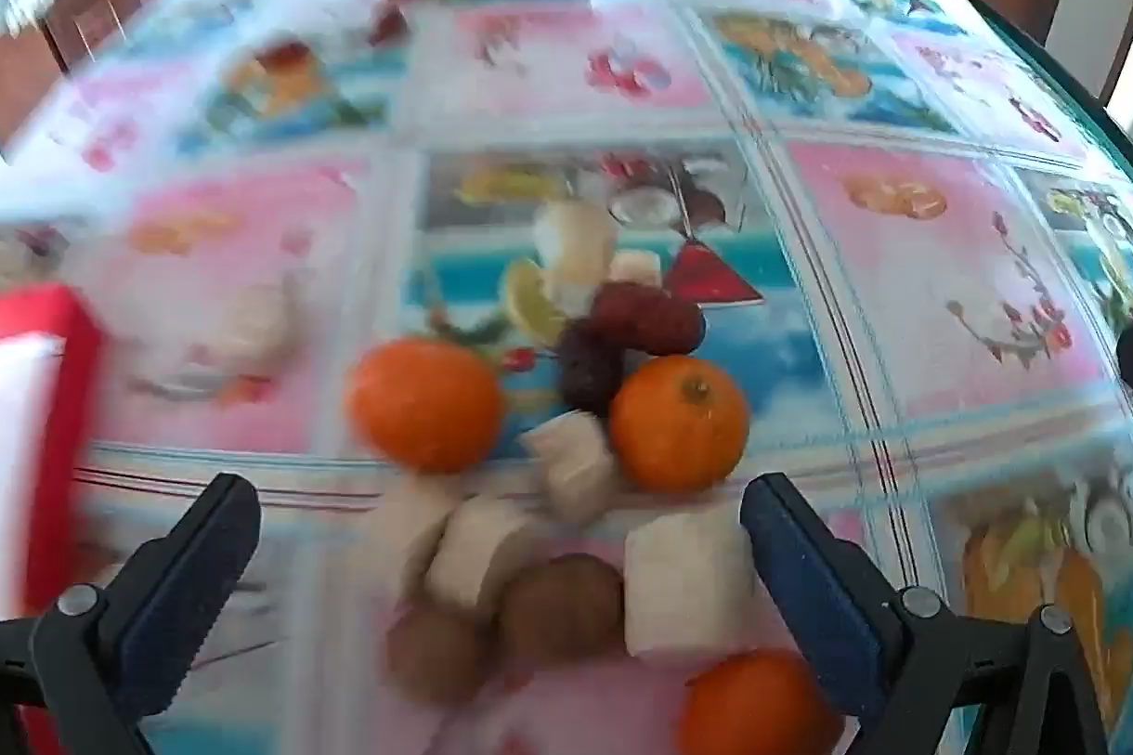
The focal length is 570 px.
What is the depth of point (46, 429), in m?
0.125
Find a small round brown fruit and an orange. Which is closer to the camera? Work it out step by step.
Small round brown fruit: at (439, 655), depth: about 9.4 cm
Orange: at (423, 403), depth: about 11.9 cm
Compare the depths: 9.4 < 11.9
Closer: small round brown fruit
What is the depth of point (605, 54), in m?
0.258
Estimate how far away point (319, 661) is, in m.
0.108
